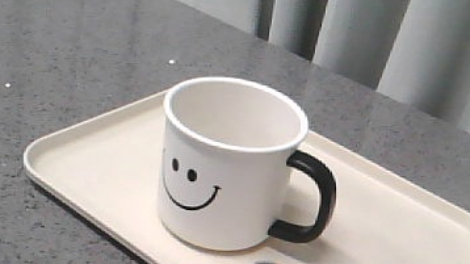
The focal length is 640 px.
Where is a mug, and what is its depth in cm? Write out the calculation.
Location: (236, 132)
Endpoints: (246, 80), (246, 247)
Span in the image = 247 - 80 = 167 px
Actual span ≈ 11.6 cm
Distance = focal length × actual span / span in the image = 640 × 11.6 / 167 = 44.5 cm
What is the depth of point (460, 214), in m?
0.501
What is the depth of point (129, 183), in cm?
47.6
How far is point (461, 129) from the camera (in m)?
0.654
